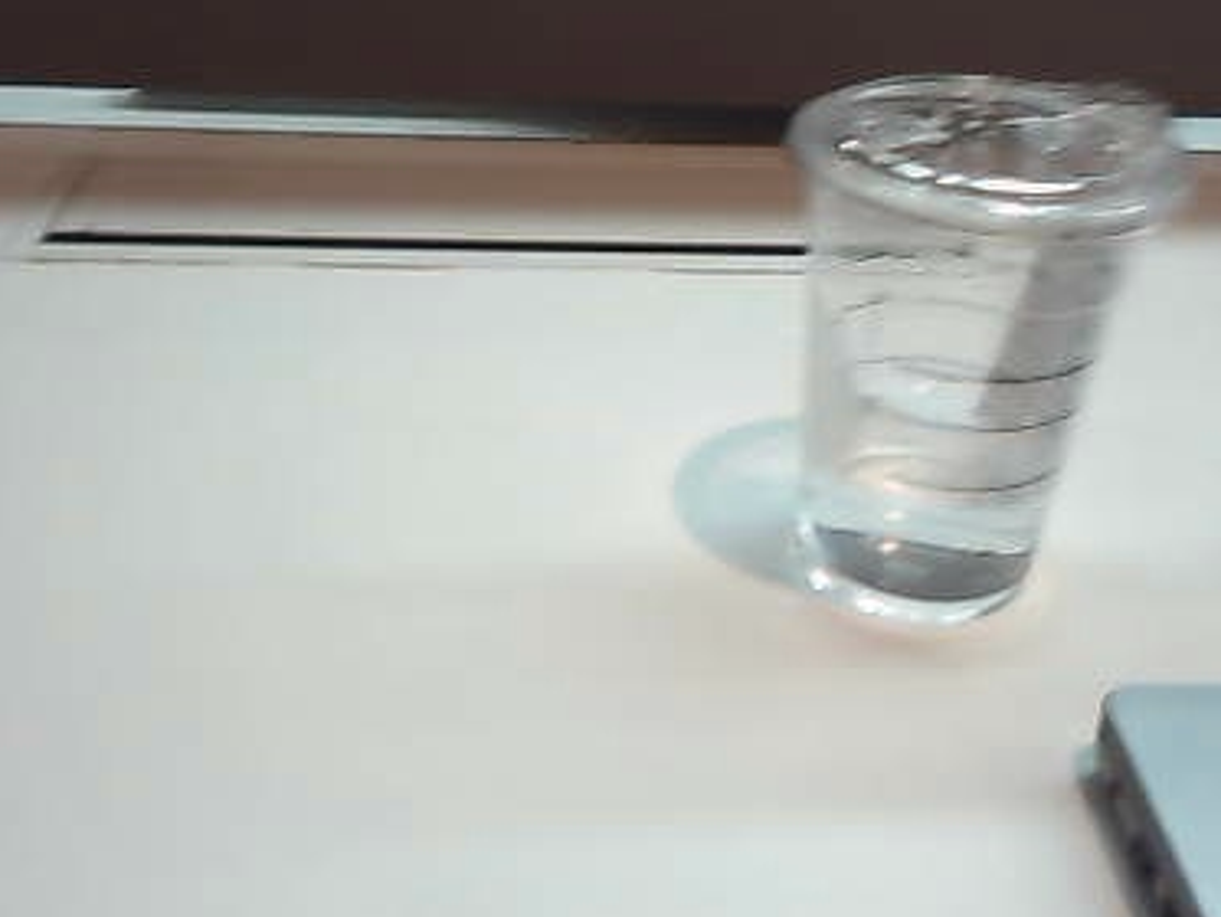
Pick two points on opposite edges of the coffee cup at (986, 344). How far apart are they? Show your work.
Actual size ≈ 14.3 cm
Opposite edges: (986, 76), (986, 614)
Size in pixels = 614 − 76 = 538 px
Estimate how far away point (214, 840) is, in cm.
31.9
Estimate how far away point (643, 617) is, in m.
0.396
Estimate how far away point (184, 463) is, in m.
0.451
